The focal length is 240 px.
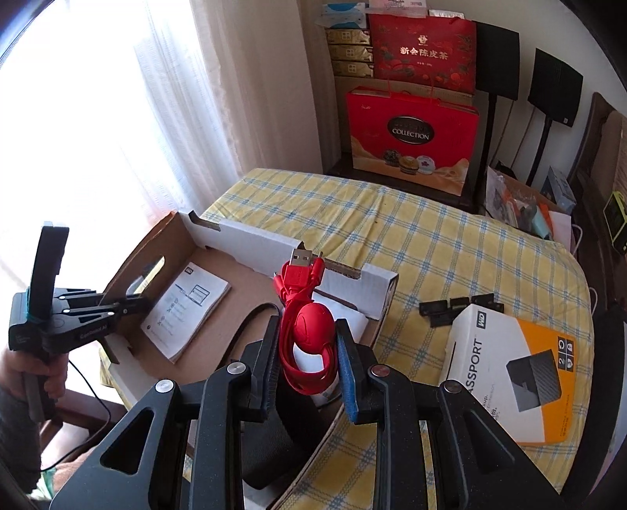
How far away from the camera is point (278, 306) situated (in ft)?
0.74

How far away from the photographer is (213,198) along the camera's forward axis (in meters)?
0.52

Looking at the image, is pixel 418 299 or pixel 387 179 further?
pixel 387 179

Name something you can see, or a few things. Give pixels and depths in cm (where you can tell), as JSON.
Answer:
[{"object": "tabletop", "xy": [451, 251], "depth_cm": 23.9}, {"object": "coiled red cable", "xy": [310, 330]}, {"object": "white-and-orange hard-drive box", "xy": [513, 369]}, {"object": "open cardboard tray", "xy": [258, 247], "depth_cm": 21.9}]

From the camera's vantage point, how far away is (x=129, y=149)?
334mm

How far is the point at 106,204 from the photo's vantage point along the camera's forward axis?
14.27 inches

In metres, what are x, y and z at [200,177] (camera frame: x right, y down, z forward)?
(-0.232, -0.181, 0.467)

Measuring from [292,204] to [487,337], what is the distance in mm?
277

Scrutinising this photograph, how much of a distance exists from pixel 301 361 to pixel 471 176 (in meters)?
0.90

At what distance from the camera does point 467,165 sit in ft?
1.54

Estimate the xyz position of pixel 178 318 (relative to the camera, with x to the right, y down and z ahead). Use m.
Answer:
(-0.140, 0.063, 0.229)

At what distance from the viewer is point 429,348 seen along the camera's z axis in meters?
0.18

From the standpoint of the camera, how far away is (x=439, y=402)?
0.198 ft

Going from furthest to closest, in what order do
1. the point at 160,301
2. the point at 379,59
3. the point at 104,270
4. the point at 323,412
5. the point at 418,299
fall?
1. the point at 379,59
2. the point at 104,270
3. the point at 160,301
4. the point at 418,299
5. the point at 323,412

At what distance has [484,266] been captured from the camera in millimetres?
218

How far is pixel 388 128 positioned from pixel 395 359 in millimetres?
544

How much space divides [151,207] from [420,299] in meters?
0.54

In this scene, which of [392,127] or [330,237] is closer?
[330,237]
